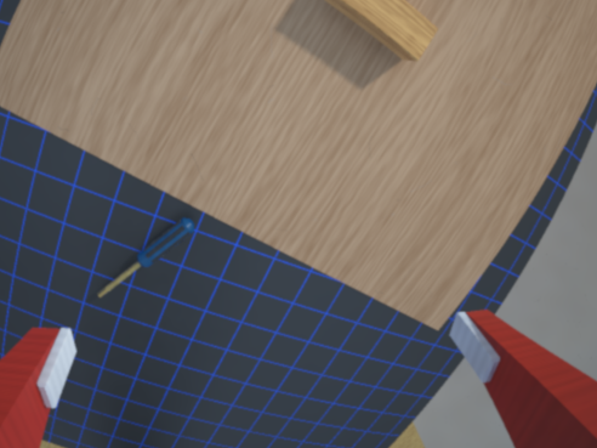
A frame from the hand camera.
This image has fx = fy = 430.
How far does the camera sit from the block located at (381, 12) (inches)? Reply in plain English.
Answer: That's 10.0 inches.
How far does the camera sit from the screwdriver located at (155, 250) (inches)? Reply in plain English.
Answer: That's 11.8 inches.
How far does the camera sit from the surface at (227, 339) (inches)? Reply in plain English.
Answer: That's 14.1 inches.
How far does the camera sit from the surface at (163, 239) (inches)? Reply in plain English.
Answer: That's 11.8 inches.
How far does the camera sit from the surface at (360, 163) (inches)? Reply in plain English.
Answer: That's 12.5 inches.
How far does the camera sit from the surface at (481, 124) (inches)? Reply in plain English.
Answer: That's 12.8 inches.
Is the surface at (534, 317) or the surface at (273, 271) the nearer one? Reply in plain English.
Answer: That would be the surface at (273, 271).
